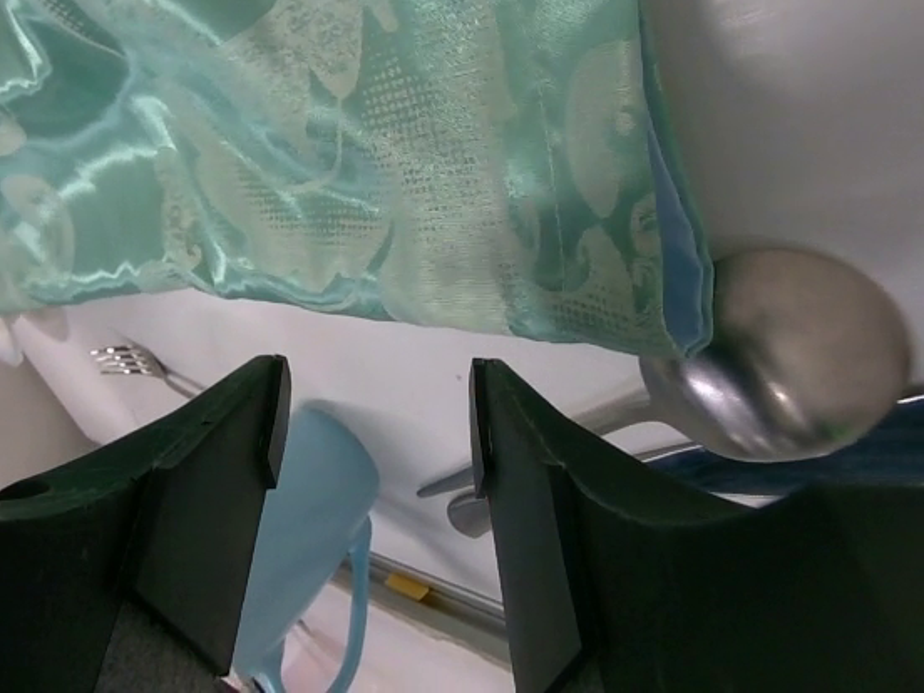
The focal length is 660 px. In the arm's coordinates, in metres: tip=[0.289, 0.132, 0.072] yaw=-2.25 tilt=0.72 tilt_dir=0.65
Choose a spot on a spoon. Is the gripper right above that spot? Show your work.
Spoon: pixel (802, 367)
Where the gripper would land: (495, 270)
Gap right in the image: about 0.073 m
Gap up in the image: about 0.011 m, ignoring height (the point only appears below the landing spot because of the viewpoint)
Image right, in the arm's axes = (cos(yaw), sin(yaw)) = (cos(-2.25), sin(-2.25)) = (-0.628, -0.778)
Image up, in the arm's axes = (-sin(yaw), cos(yaw)) = (0.778, -0.628)
Move = gap right * image right + gap up * image up = 0.073 * (-0.628, -0.778) + 0.011 * (0.778, -0.628) = (-0.037, -0.064) m
New position = tip + move = (0.289, 0.132) + (-0.037, -0.064) = (0.252, 0.068) m
Distance to move = sqrt((-0.037)^2 + (-0.064)^2) = 0.074 m
Lined up (within 0.02 m)? 0.074 >= 0.02, so no
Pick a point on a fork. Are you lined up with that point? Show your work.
Fork: pixel (126, 359)
Where the gripper would land: (495, 270)
Gap right in the image: about -0.299 m
Gap up in the image: about -0.241 m
Image right, in the arm's axes = (cos(yaw), sin(yaw)) = (cos(-2.25), sin(-2.25)) = (-0.628, -0.778)
Image up, in the arm's axes = (-sin(yaw), cos(yaw)) = (0.778, -0.628)
Move = gap right * image right + gap up * image up = -0.299 * (-0.628, -0.778) + (-0.241) * (0.778, -0.628) = (0.000, 0.384) m
New position = tip + move = (0.289, 0.132) + (0.000, 0.384) = (0.289, 0.516) m
Distance to move = sqrt(0.000^2 + 0.384^2) = 0.384 m
Lined up (within 0.02 m)? 0.384 >= 0.02, so no
